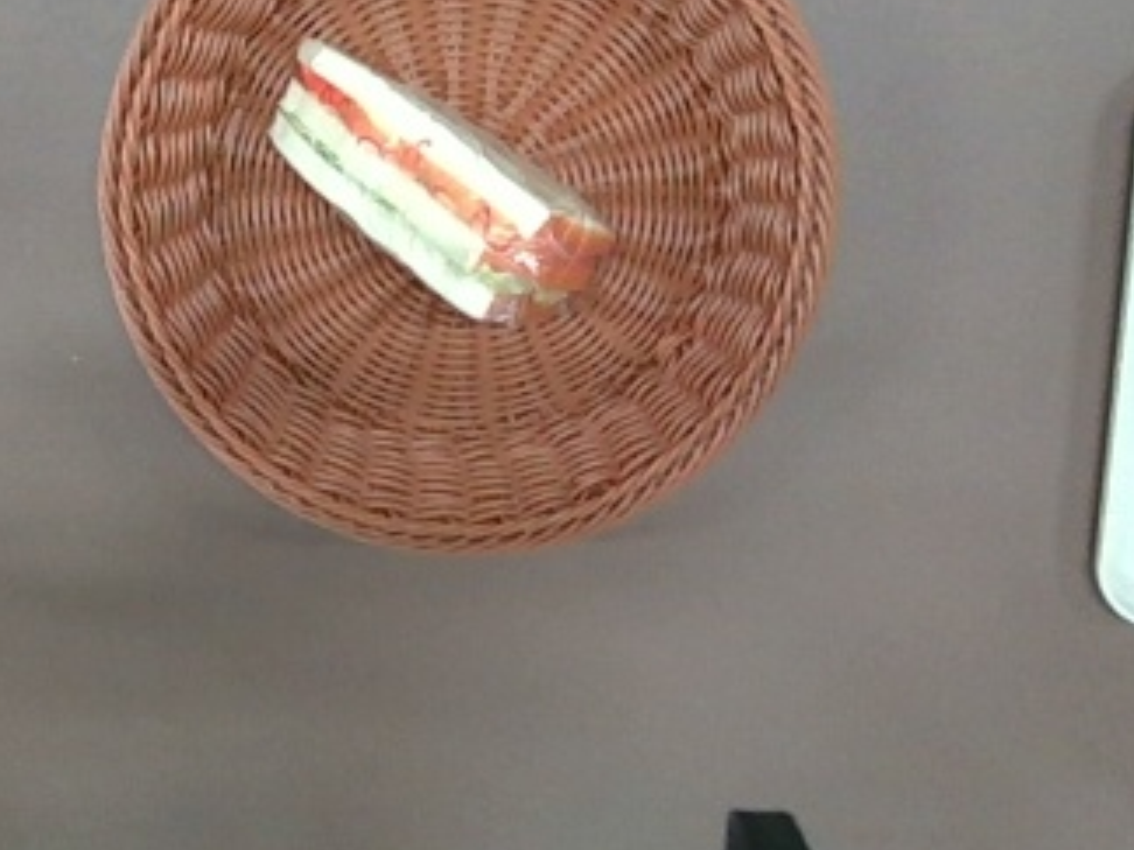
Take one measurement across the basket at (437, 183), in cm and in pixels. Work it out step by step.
Physical span: about 29.0 cm
Edge pixels: (103, 183), (834, 183)
Span in pixels = 834 - 103 = 731 px
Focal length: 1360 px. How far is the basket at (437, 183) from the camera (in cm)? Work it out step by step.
Distance = focal length * physical span / span in pixels = 1360 * 29.0 / 731 = 54.0 cm
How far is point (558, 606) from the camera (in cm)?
64.5
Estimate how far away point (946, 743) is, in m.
0.663
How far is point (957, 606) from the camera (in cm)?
64.4
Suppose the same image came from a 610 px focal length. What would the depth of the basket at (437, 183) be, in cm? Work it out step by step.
Distance = focal length * physical span / span in pixels = 610 * 29.0 / 731 = 24.2 cm
